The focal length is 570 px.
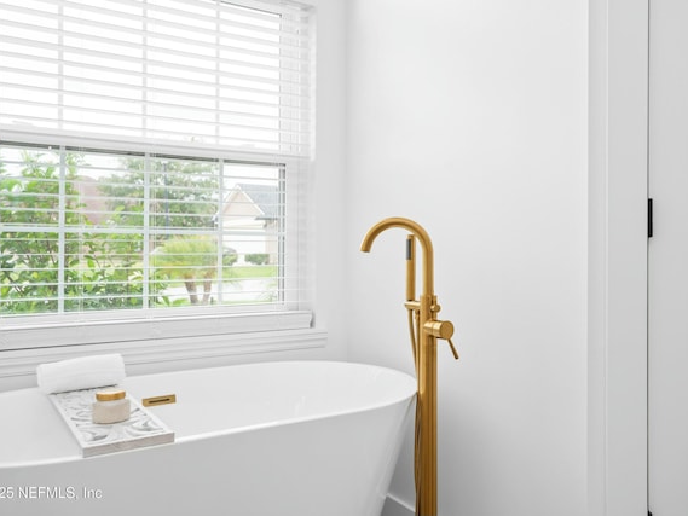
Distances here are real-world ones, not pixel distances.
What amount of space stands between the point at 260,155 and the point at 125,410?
1.31m

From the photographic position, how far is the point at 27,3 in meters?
2.04

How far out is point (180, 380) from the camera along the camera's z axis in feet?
6.94

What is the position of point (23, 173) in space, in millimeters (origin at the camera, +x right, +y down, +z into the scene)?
(-1160, -307, 2079)

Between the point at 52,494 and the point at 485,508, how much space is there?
1289 mm

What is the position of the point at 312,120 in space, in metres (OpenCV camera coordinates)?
(-0.14, -0.62, 2.56)

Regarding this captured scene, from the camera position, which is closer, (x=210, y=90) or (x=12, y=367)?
(x=12, y=367)

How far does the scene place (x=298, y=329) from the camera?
2.54 m

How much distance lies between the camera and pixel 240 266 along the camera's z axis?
2511mm

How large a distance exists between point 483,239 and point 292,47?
129 centimetres

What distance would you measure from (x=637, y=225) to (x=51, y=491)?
1.52 meters

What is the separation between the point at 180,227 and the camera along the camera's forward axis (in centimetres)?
236

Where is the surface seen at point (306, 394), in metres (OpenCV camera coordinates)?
(-0.15, 0.54, 2.26)

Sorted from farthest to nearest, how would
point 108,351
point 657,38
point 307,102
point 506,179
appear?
point 307,102, point 108,351, point 506,179, point 657,38

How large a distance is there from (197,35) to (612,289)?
1894 mm

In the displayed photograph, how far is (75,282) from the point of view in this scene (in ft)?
7.08

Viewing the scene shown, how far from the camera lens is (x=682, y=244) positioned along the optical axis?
55.0 inches

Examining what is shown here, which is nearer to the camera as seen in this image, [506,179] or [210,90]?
[506,179]

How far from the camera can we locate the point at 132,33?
2159 millimetres

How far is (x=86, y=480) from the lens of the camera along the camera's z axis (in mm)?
1290

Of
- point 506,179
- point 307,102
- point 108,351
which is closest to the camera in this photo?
point 506,179

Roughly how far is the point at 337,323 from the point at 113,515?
1412mm

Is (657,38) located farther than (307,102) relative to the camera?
No
